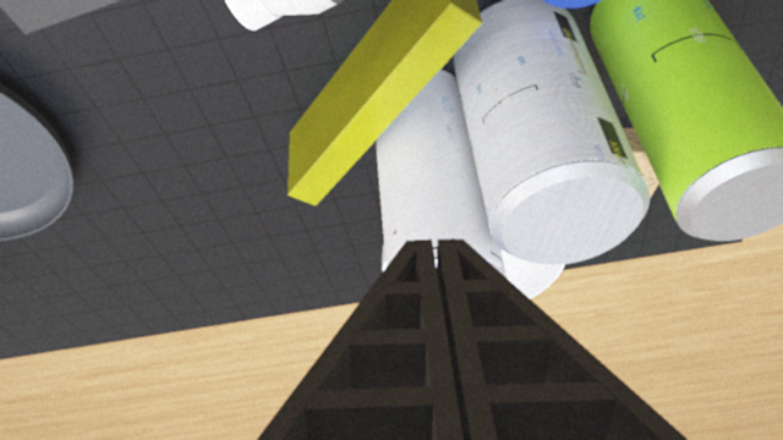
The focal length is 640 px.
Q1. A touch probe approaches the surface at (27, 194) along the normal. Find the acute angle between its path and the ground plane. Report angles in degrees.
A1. Around 90 deg

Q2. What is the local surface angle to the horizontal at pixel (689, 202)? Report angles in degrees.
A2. Around 44 deg

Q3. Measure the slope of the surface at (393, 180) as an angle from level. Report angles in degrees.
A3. Around 90 deg

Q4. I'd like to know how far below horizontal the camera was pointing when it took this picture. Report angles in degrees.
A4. Around 39 deg

